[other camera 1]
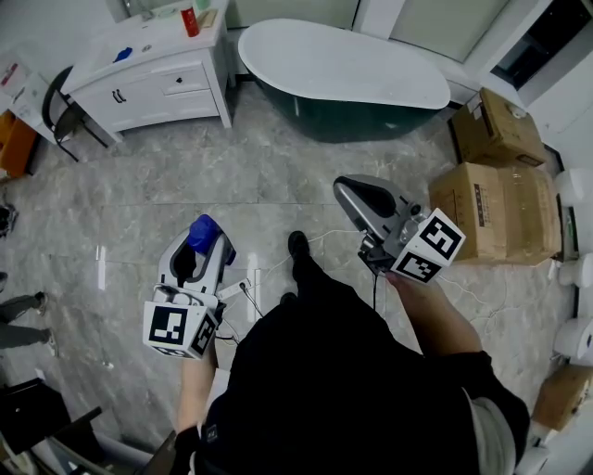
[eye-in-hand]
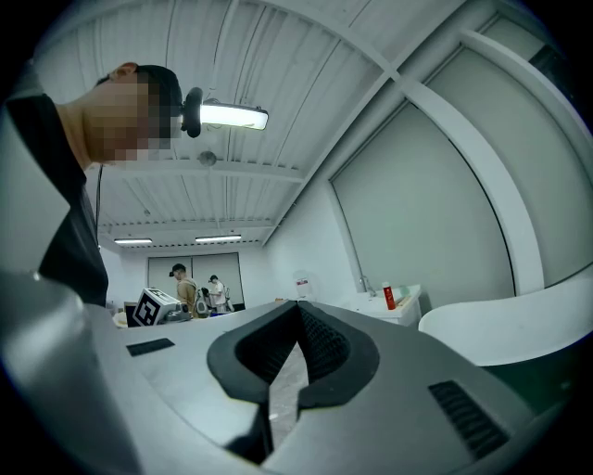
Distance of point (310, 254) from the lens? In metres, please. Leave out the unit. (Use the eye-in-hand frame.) 2.62
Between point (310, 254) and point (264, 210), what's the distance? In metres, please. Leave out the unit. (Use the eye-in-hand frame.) 1.75
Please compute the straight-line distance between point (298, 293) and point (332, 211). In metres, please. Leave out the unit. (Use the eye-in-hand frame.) 1.60
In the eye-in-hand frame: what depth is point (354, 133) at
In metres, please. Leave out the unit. 1.51
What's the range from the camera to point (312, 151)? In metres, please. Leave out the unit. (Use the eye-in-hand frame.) 2.04
